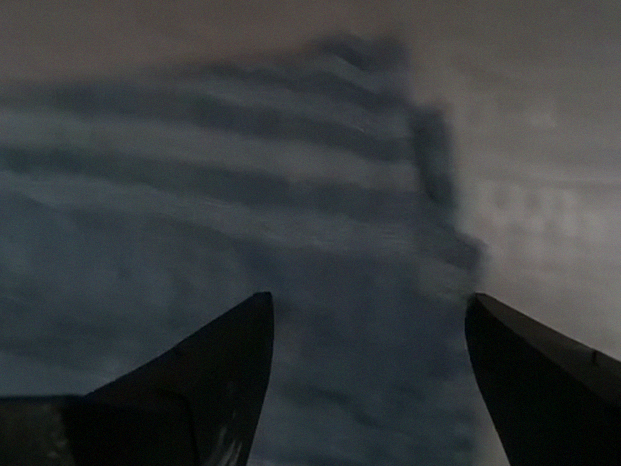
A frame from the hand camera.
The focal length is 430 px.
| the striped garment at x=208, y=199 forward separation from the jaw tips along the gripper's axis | 3.8 cm |
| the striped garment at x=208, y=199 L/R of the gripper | left |
